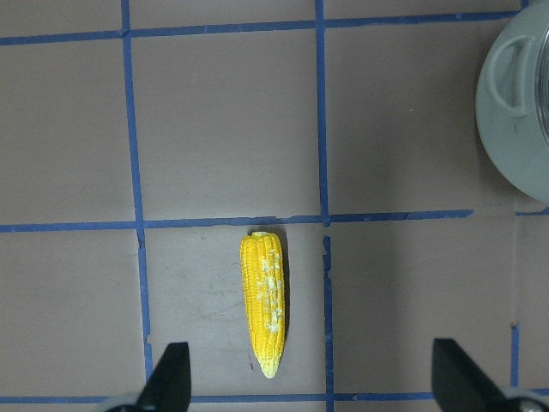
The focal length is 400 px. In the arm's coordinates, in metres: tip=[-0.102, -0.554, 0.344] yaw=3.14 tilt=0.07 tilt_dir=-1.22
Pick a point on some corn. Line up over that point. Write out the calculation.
Corn: at (260, 248)
Where the gripper would land: (295, 239)
Offset right in the picture: about -0.043 m
Offset up in the picture: about -0.005 m
Picture right, in the arm's axes = (cos(yaw), sin(yaw)) = (cos(3.14), sin(3.14)) = (-1.000, 0.002)
Picture up, in the arm's axes = (-sin(yaw), cos(yaw)) = (-0.002, -1.000)
Move = offset right * picture right + offset up * picture up = -0.043 * (-1.000, 0.002) + (-0.005) * (-0.002, -1.000) = (0.043, 0.005) m
Goal = tip + move = (-0.102, -0.554) + (0.043, 0.005) = (-0.059, -0.549) m
Length of the move = sqrt(0.043^2 + 0.005^2) = 0.043 m
Lined up to begin with (within 0.02 m)? 0.043 >= 0.02, so no
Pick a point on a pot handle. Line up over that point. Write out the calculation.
Pot handle: at (515, 109)
Where the gripper would land: (295, 239)
Offset right in the picture: about 0.205 m
Offset up in the picture: about 0.133 m
Picture right, in the arm's axes = (cos(yaw), sin(yaw)) = (cos(3.14), sin(3.14)) = (-1.000, 0.002)
Picture up, in the arm's axes = (-sin(yaw), cos(yaw)) = (-0.002, -1.000)
Move = offset right * picture right + offset up * picture up = 0.205 * (-1.000, 0.002) + 0.133 * (-0.002, -1.000) = (-0.205, -0.133) m
Goal = tip + move = (-0.102, -0.554) + (-0.205, -0.133) = (-0.307, -0.687) m
Length of the move = sqrt((-0.205)^2 + (-0.133)^2) = 0.244 m
Lined up to begin with (within 0.02 m)? 0.244 >= 0.02, so no
